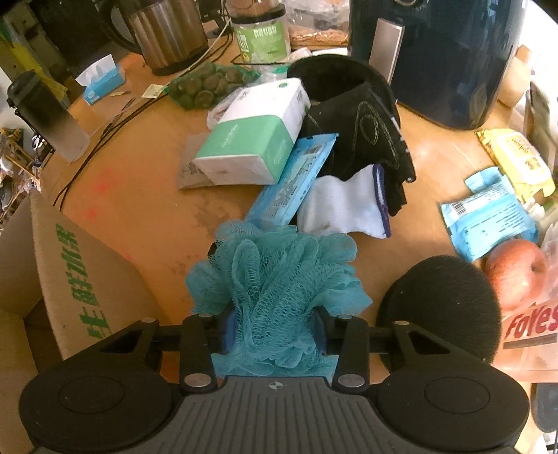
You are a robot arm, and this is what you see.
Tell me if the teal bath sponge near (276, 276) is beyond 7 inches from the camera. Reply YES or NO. NO
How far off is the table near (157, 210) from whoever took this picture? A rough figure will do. about 13 inches
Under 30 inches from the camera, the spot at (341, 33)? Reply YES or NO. YES
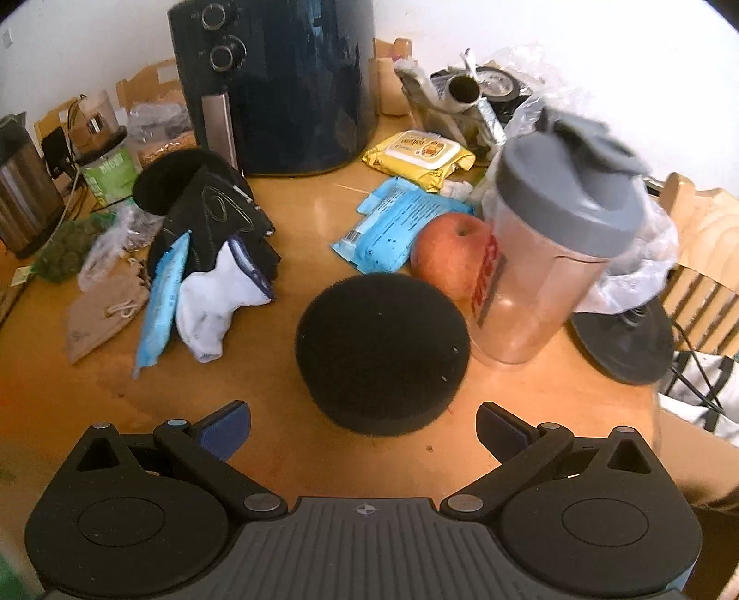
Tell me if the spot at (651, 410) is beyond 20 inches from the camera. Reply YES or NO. NO
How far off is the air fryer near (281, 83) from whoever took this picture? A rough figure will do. about 13 inches
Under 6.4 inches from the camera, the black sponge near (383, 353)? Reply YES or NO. NO
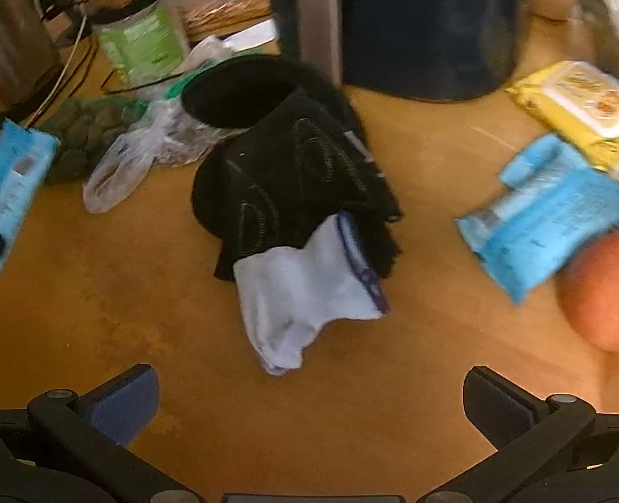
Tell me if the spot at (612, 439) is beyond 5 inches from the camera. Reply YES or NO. NO
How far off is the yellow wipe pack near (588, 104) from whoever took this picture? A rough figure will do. about 14 inches
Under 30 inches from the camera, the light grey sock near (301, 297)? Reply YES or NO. YES
